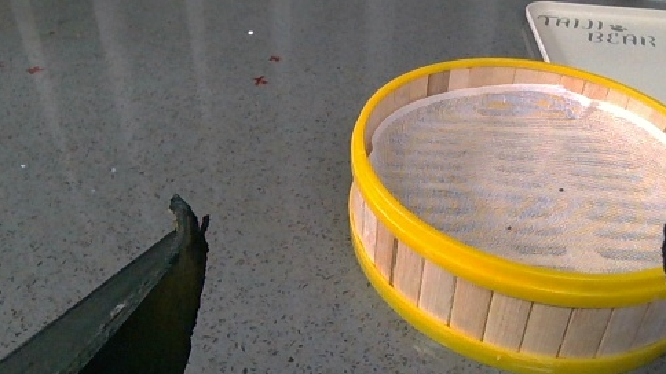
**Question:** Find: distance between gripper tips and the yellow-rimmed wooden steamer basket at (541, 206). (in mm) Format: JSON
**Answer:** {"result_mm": 252}

